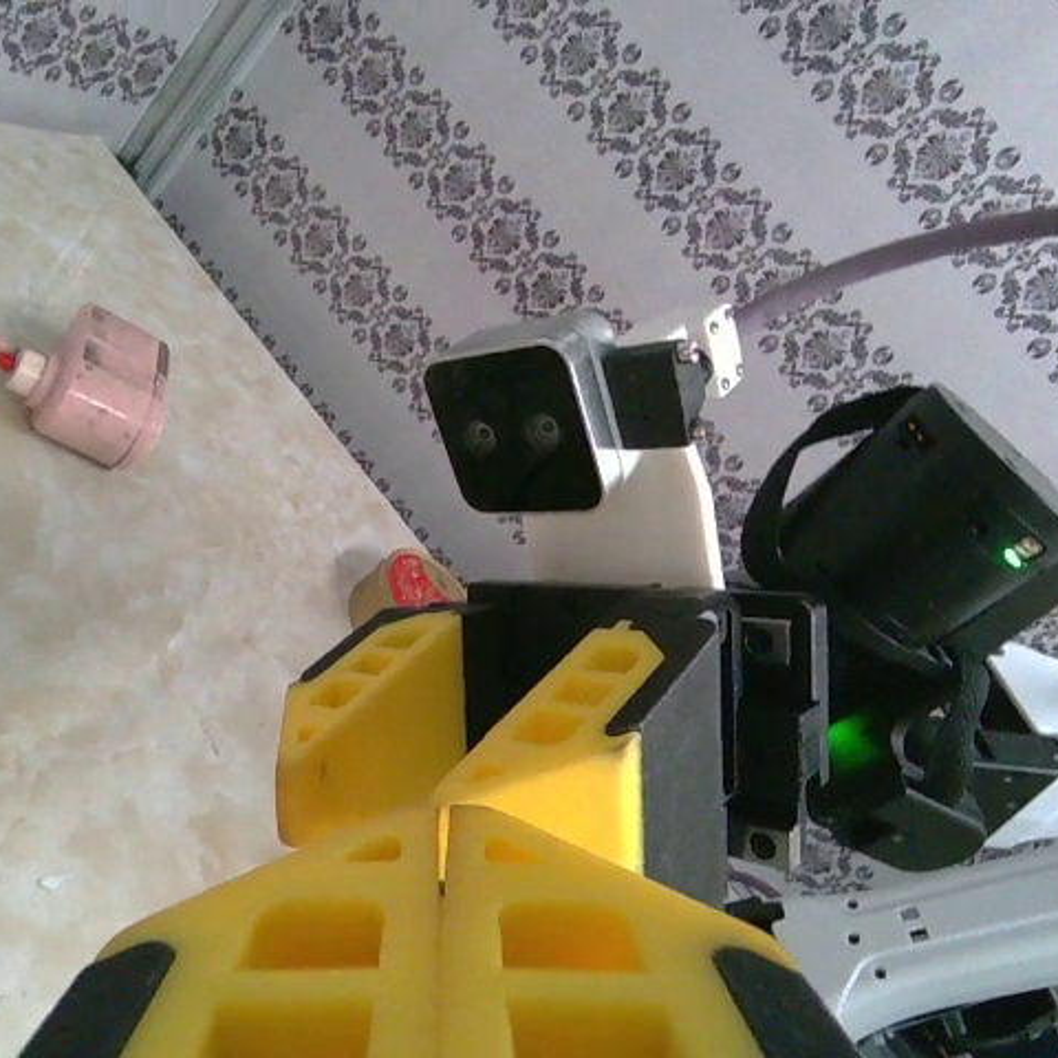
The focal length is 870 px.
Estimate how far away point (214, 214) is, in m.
0.83
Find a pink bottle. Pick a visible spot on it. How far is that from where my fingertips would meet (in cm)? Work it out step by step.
Where the fingertips would meet: at (442, 852), depth ≈ 9.4 cm
Pink bottle: at (87, 395), depth ≈ 48.1 cm
Forward = object depth - fingertip depth = 48.1 - 9.4 = 38.7 cm
Right of the fingertips ≈ -19.5 cm
Down from the fingertips ≈ -11.3 cm
Straight-line distance = √(forward² + right² + down²) = √(38.7² + (-19.5)² + (-11.3)²) = 44.8 cm
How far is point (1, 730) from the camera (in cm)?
38.4
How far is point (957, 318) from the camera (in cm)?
61.9
